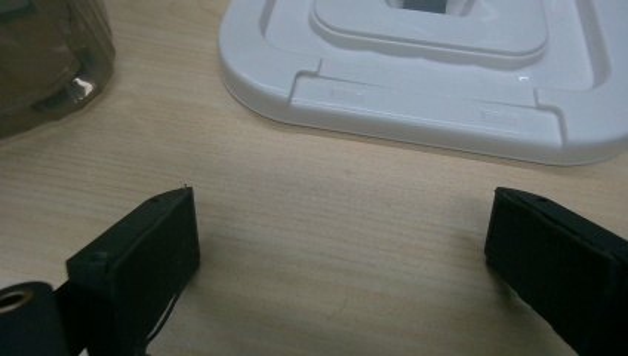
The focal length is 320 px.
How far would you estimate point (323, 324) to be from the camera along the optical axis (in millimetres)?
90

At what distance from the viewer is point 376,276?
96 millimetres

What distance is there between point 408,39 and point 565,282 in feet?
0.327

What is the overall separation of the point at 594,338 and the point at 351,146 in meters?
0.081

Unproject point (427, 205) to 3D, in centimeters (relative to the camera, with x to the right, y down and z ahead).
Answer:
(3.8, 0.9, 10.7)

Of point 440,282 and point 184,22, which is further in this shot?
point 184,22

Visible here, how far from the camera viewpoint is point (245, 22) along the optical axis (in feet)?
0.425

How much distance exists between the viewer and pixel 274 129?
0.121 m

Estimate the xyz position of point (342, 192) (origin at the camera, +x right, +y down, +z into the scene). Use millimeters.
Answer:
(10, 5, 109)

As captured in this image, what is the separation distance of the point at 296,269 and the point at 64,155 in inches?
3.75

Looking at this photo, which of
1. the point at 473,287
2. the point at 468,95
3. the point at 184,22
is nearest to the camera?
the point at 473,287

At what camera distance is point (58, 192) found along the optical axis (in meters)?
0.110

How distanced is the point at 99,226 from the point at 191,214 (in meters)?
0.048

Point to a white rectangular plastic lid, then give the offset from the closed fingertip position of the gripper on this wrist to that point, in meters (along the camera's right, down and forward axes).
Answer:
[415, 74], offset (0.031, -0.047, 0.013)

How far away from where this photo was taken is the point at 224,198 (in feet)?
0.355

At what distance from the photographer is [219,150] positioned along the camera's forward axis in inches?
4.62

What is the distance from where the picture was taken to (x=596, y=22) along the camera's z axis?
0.131m

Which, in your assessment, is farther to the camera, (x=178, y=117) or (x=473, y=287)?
(x=178, y=117)
